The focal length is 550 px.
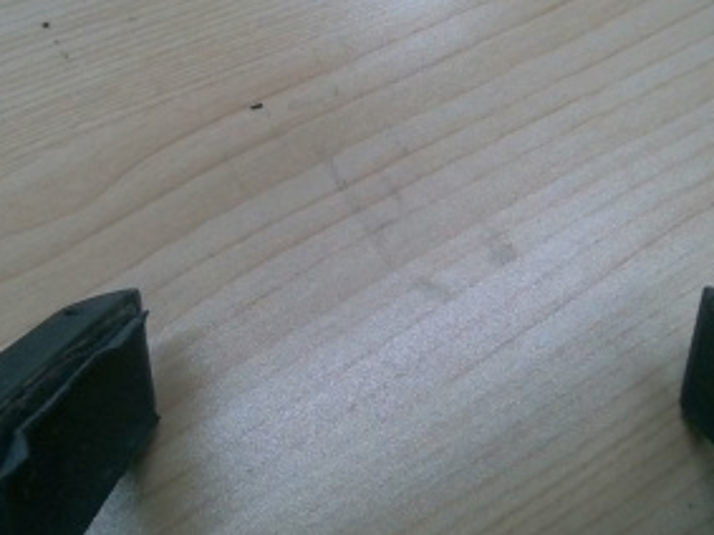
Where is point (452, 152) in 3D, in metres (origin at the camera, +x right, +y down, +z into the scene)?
(0.021, -0.025, 0.122)

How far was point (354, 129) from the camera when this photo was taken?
4.91 inches

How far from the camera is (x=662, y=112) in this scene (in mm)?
126

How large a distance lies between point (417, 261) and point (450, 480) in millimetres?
42

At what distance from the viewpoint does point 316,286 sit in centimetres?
10.8

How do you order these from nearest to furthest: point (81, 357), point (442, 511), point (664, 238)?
point (81, 357), point (442, 511), point (664, 238)

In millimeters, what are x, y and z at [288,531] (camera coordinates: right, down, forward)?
(-11, 43, 89)

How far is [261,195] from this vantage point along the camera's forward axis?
0.117m

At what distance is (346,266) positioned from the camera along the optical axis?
0.361 ft

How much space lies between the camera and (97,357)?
2.78 inches

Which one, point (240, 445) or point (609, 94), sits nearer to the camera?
point (240, 445)

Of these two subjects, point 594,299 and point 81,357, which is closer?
point 81,357

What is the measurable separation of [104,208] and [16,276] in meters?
0.022

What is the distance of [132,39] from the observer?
0.138 metres

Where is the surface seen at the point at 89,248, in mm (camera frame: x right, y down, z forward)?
(-55, -4, 112)

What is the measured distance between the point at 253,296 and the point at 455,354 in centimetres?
4.0

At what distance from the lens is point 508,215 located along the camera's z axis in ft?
0.376

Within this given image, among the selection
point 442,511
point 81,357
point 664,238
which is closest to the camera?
point 81,357

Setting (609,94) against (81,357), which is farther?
(609,94)

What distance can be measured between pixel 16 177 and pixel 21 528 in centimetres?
8.8

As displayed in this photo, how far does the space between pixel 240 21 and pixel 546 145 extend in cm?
8.2

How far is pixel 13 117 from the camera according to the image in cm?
12.7

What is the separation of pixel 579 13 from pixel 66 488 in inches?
5.90
